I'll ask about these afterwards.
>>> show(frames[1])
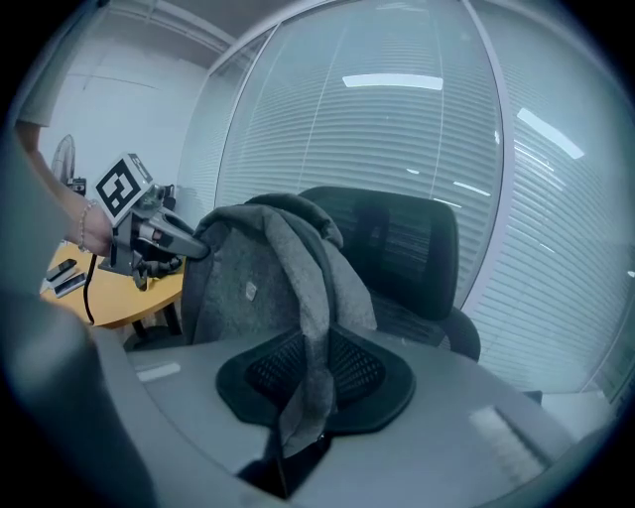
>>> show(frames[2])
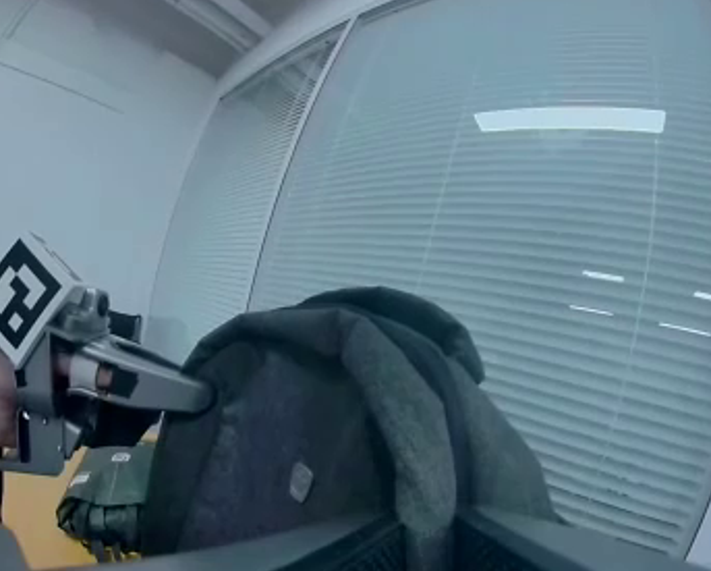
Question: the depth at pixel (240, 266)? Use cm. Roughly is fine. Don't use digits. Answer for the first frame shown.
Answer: sixteen centimetres

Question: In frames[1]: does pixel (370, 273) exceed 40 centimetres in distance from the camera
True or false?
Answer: false

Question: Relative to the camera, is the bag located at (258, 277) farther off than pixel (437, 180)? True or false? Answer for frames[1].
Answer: false

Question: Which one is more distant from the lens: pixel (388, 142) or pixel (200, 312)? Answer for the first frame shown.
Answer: pixel (388, 142)

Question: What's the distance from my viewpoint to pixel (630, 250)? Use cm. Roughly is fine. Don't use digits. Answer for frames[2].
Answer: thirty-four centimetres

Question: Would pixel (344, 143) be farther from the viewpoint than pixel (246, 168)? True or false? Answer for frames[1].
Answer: false

